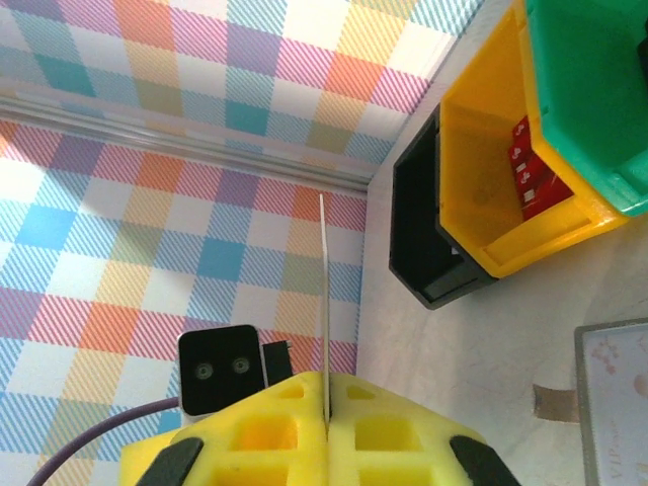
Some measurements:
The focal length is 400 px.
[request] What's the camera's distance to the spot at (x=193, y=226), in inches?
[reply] 33.8 inches
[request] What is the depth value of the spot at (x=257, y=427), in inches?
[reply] 2.8 inches
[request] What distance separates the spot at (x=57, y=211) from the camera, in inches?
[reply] 31.8 inches
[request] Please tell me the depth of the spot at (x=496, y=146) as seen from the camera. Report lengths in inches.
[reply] 14.8 inches
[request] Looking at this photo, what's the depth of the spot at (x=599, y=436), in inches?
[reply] 9.4 inches
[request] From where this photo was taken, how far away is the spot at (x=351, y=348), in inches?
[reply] 32.8 inches
